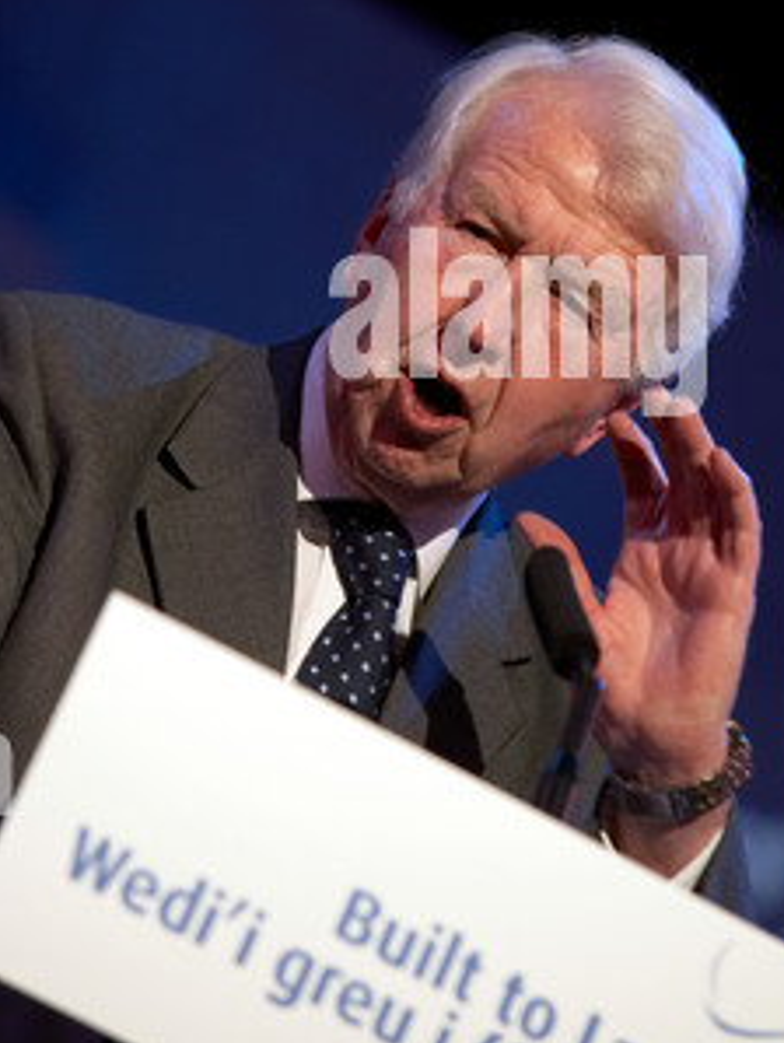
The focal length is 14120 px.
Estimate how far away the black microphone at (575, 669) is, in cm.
576.1
